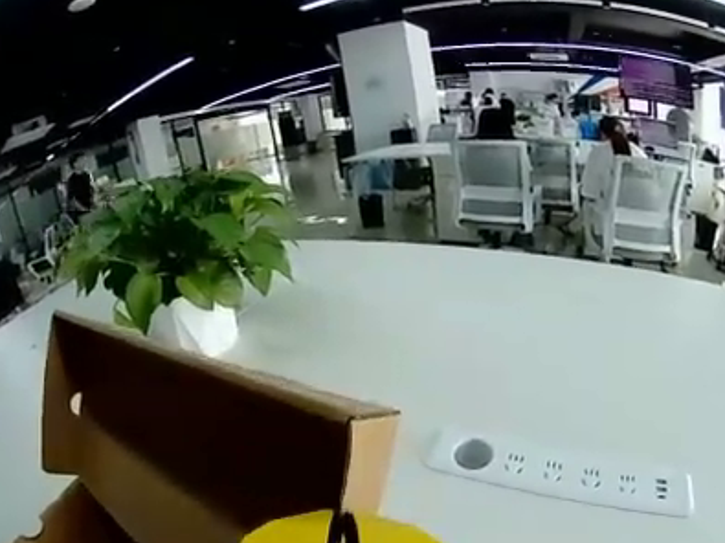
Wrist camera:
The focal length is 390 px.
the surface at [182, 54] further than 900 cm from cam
no
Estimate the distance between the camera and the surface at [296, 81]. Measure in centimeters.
562.1 cm from the camera.
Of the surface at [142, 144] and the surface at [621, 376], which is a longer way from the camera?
It would be the surface at [142, 144].
